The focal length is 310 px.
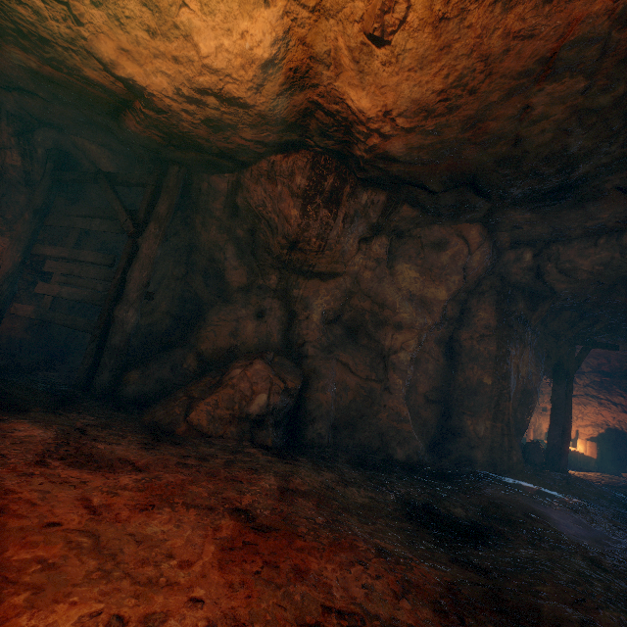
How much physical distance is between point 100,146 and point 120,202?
7.64 feet

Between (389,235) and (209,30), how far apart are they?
4580 millimetres

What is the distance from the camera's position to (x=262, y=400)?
4707 millimetres

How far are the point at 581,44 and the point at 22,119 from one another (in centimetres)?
987

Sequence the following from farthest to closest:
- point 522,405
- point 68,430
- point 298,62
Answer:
point 522,405, point 298,62, point 68,430

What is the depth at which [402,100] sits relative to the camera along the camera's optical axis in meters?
3.61

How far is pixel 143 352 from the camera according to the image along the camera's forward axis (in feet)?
21.2

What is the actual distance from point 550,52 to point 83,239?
9.43 meters

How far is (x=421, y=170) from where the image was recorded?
4887 millimetres

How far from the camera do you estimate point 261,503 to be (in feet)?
8.64

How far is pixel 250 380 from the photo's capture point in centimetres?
472

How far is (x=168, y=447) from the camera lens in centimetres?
360

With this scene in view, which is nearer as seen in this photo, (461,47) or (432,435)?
(461,47)

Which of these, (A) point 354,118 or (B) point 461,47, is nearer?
(B) point 461,47

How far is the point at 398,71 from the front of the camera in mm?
3336

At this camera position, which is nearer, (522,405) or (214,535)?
(214,535)

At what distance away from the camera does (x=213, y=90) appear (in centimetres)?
404

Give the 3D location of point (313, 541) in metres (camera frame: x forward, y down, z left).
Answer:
(2.24, 1.62, 0.00)

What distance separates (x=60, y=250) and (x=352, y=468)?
23.6ft

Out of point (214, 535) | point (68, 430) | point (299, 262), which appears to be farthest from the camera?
point (299, 262)

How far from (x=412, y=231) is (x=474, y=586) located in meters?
6.01

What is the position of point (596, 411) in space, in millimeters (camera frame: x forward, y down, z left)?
(12930, 4061, -11657)

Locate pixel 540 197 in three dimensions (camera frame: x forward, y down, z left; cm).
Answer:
(554, -205, -401)
